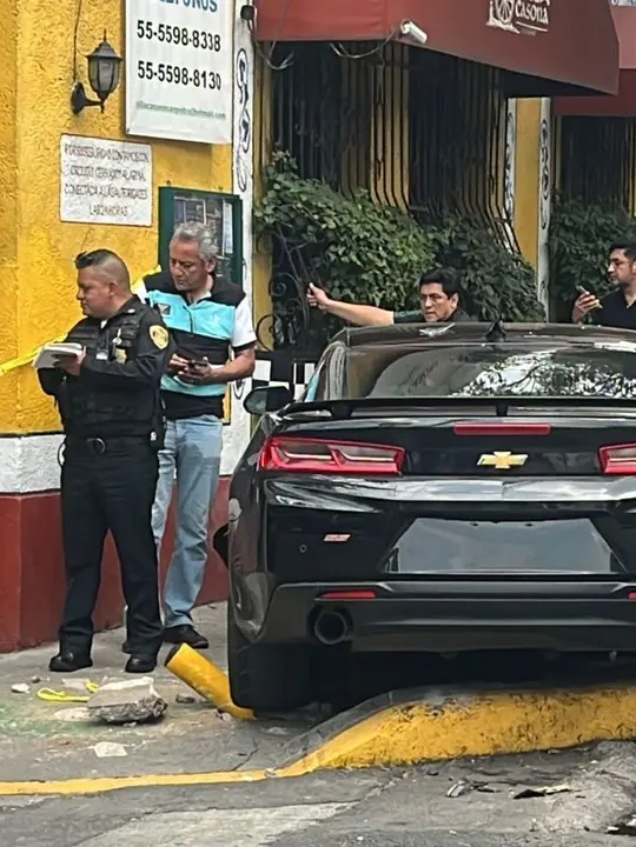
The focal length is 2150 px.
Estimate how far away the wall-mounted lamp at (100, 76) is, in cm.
953.1
